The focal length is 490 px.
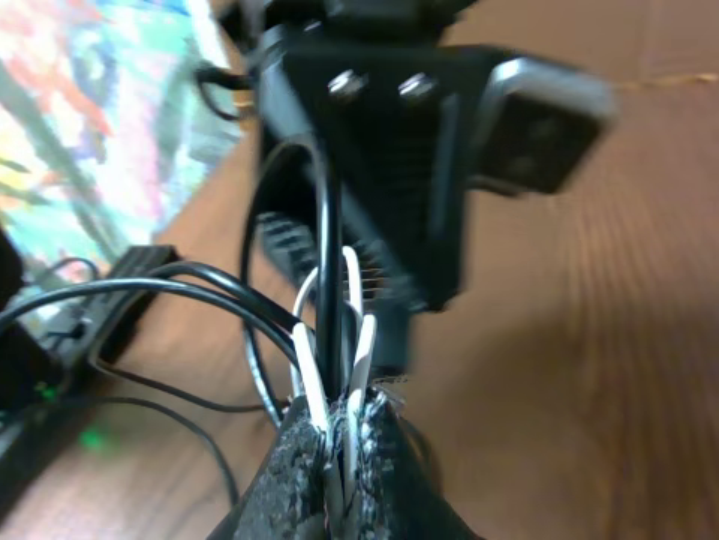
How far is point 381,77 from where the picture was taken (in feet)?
0.463

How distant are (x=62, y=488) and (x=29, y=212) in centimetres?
100.2

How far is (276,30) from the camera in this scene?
14.3 centimetres

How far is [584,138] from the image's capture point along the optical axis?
18.3 centimetres

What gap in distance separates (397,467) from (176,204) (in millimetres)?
1016

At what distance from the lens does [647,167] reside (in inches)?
20.05

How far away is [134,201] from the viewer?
3.327ft

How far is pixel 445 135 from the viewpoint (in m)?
0.142

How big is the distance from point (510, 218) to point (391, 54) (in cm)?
36.7

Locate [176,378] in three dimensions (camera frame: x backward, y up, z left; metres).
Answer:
(-0.398, -0.091, 0.154)

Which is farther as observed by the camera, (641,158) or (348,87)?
(641,158)

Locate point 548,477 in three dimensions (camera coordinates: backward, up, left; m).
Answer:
(-0.283, -0.119, -0.108)

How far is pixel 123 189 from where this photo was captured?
999 millimetres

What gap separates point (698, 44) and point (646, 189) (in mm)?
283

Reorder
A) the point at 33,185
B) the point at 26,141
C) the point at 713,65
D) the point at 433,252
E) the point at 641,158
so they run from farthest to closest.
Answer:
the point at 33,185 → the point at 26,141 → the point at 713,65 → the point at 641,158 → the point at 433,252

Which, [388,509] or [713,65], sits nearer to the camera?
[388,509]

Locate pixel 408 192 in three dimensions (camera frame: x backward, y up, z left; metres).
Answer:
(-0.135, 0.021, -0.013)

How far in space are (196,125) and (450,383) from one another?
716 millimetres

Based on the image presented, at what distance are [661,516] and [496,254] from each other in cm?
23.6

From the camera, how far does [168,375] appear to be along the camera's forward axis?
0.401 meters

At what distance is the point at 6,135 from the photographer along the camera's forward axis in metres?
0.969

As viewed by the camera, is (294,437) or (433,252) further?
(433,252)

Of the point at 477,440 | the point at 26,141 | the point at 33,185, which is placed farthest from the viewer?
the point at 33,185
